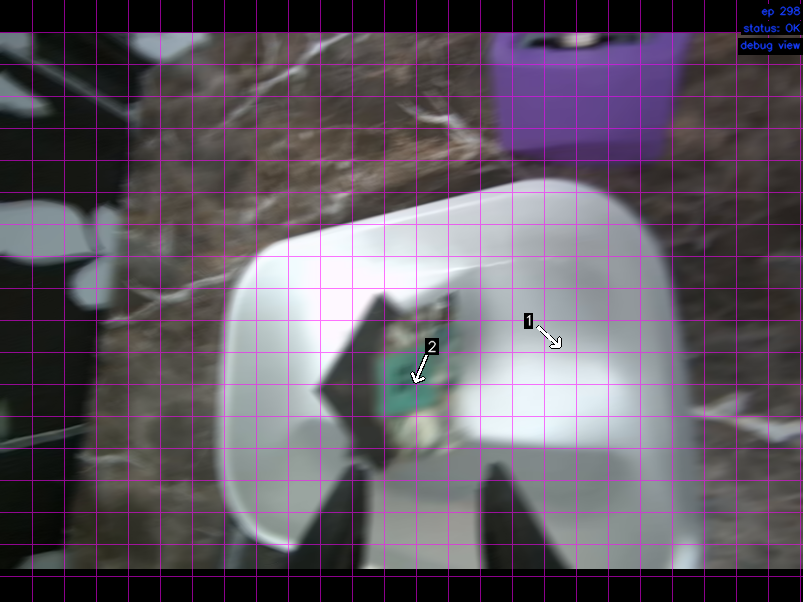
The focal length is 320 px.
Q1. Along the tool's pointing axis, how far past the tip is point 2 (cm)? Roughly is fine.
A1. 9 centimetres.

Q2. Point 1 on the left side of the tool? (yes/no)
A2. No.

